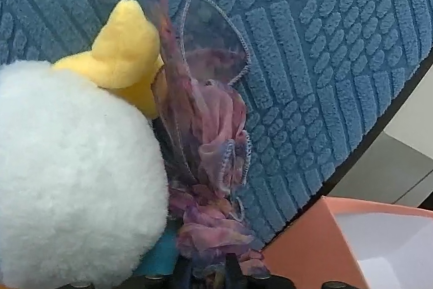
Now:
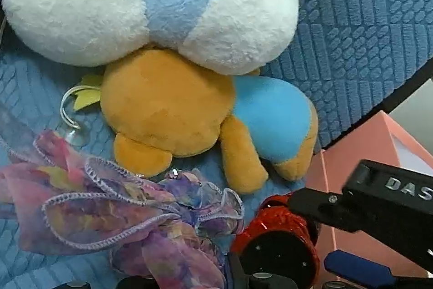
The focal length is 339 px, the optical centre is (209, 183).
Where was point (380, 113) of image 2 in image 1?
[321, 199]
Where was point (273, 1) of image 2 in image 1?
[106, 199]
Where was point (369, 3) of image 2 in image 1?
[280, 73]
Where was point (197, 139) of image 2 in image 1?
out of view
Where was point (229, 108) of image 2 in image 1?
out of view
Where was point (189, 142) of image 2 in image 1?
out of view
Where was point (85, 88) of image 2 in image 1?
out of view
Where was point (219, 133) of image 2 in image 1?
out of view
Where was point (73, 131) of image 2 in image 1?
out of view
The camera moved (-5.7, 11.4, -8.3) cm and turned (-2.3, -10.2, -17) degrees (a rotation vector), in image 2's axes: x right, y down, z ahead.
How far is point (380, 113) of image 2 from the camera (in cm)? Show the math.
In image 1: (321, 199)
Lens distortion: too large to triangulate
Depth ≈ 32.9 cm
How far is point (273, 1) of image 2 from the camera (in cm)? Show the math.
In image 1: (106, 199)
Lens distortion: too large to triangulate
Depth ≈ 19.9 cm
